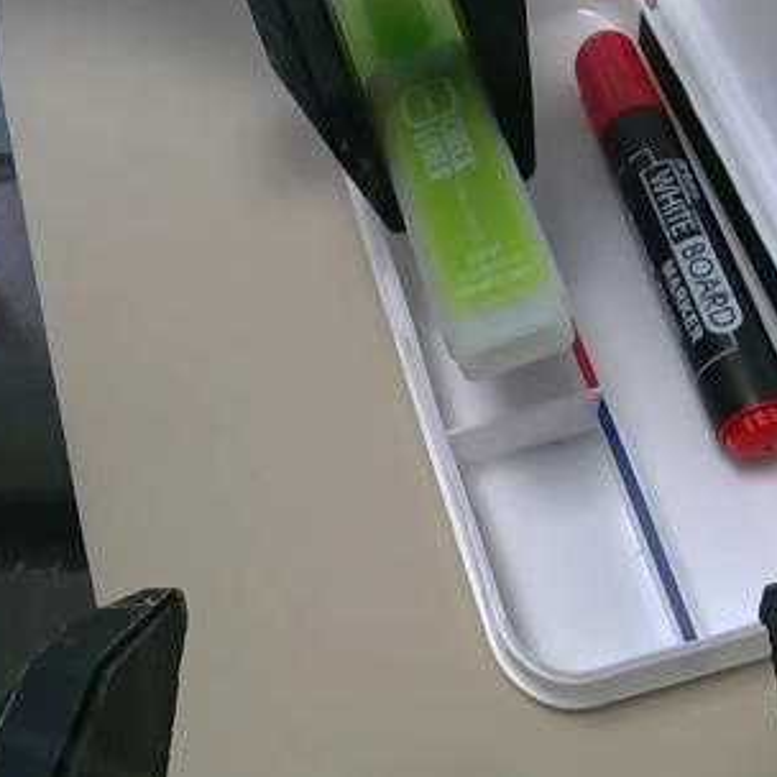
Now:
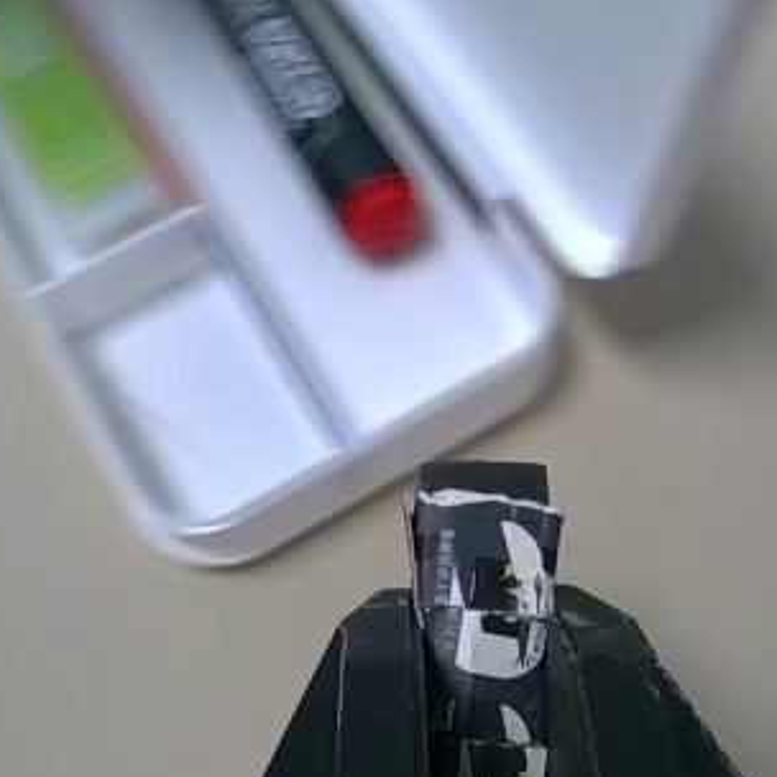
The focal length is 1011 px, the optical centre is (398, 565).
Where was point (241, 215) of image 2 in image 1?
[629, 403]
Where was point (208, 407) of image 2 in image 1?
[569, 564]
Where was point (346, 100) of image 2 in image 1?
[744, 323]
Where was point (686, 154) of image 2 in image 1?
out of view
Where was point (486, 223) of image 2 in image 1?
out of view
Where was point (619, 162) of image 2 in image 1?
out of view
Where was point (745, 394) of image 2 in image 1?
out of view
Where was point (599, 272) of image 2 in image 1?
out of view
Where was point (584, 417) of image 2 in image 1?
out of view
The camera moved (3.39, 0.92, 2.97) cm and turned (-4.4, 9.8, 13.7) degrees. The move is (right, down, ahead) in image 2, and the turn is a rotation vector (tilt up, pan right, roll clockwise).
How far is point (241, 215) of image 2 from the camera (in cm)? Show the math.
Match in image 1: (629, 403)
Lens distortion: small
Corrected for the turn = (629, 403) rotated by (4.4, -9.8, -13.7) degrees = (403, 297)
Parallax in x = 403 - 241 = 162 px
Pixels from centre = 403 - 398 = 5 px
Depth = (focal length × move right - pixels from centre × move ahead) / parallax = (1011 × 3.39 - 5 × 2.97) / 162 = (3427.29 - 14.85) / 162 = 3412.44 / 162 = 21.1 cm
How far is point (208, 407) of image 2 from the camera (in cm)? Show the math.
Match in image 1: (569, 564)
Lens distortion: small
Corrected for the turn = (569, 564) rotated by (4.4, -9.8, -13.7) degrees = (382, 468)
Parallax in x = 382 - 208 = 174 px
Pixels from centre = 382 - 398 = -16 px
Depth = (focal length × move right - pixels from centre × move ahead) / parallax = (1011 × 3.39 - (-16) × 2.97) / 174 = (3427.29 - (-47.52)) / 174 = 3474.81 / 174 = 20.0 cm
